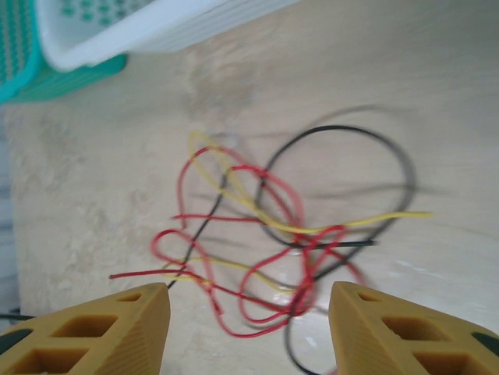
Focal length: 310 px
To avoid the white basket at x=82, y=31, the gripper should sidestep right.
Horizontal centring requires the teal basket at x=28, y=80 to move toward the right.
